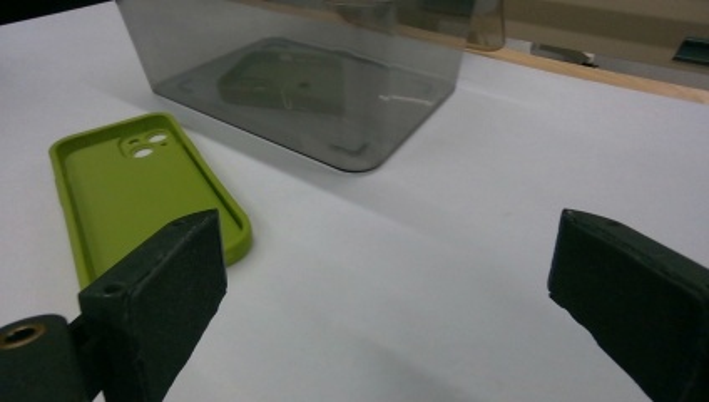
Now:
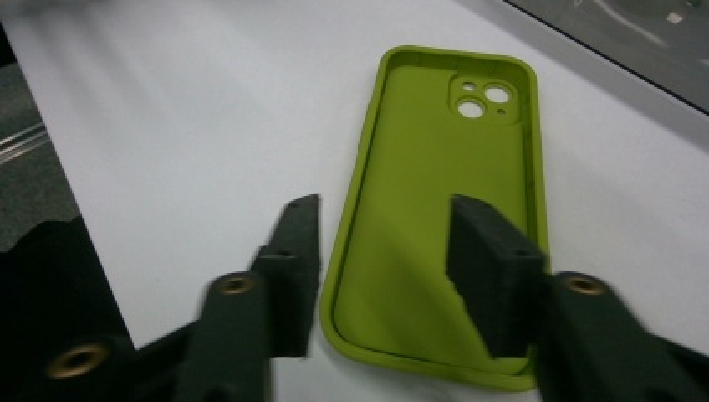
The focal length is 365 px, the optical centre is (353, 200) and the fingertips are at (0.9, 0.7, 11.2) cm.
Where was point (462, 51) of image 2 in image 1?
[115, 122]
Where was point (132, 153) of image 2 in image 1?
out of view
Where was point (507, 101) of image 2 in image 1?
[165, 138]
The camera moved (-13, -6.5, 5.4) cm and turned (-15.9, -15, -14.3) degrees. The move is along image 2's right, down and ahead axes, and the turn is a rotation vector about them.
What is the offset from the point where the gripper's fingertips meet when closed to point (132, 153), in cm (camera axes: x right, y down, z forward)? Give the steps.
Same point in image 1: out of view, so can't triangulate
Depth by eye ≈ 17.4 cm
Right of the camera = (x − centre x) × depth ÷ focal length = (132 − 353) × 17.4 ÷ 365 = -10.5 cm
Down from the camera = (y − centre y) × depth ÷ focal length = (153 − 200) × 17.4 ÷ 365 = -2.2 cm
Offset = (right, down, depth) − fingertips = (-10.5, -2.2, 17.4) − (0.9, 0.7, 11.2) = (-11.4, -2.9, 6.2) cm
Between the fingers? no
